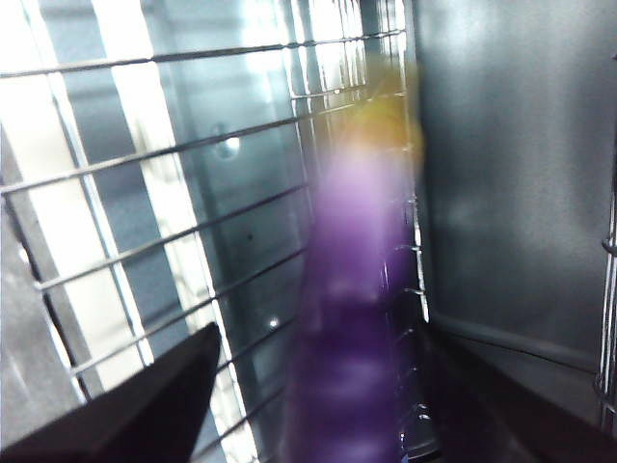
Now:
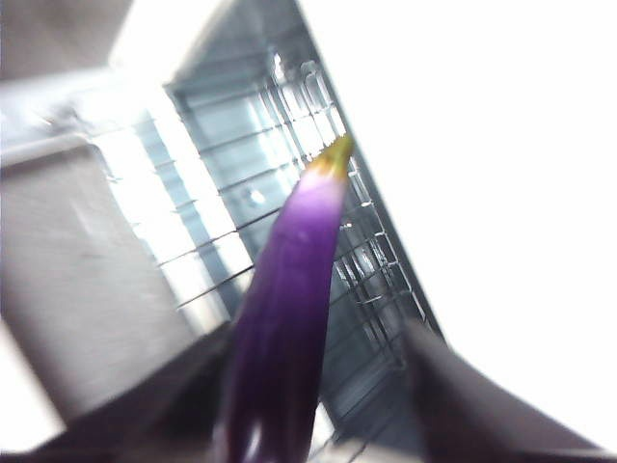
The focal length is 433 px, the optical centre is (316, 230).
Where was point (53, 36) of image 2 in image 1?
out of view
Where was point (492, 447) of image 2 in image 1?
on the gripper
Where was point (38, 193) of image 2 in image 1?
out of view
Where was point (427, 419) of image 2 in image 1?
on the gripper
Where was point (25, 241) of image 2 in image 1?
out of view
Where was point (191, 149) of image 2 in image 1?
[138, 29]
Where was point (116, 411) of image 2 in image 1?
on the gripper
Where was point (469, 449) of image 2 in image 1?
on the gripper
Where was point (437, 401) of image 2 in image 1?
on the gripper
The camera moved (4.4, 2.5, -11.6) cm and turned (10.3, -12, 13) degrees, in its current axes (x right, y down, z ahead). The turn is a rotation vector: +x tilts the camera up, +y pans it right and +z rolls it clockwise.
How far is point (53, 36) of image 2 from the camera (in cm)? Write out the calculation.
Match in image 1: out of view, so can't triangulate
Depth by eye ≈ 27.1 cm
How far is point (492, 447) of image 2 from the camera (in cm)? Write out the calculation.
Match in image 1: it moves with the camera, so can't triangulate
Depth by eye ≈ 7.1 cm
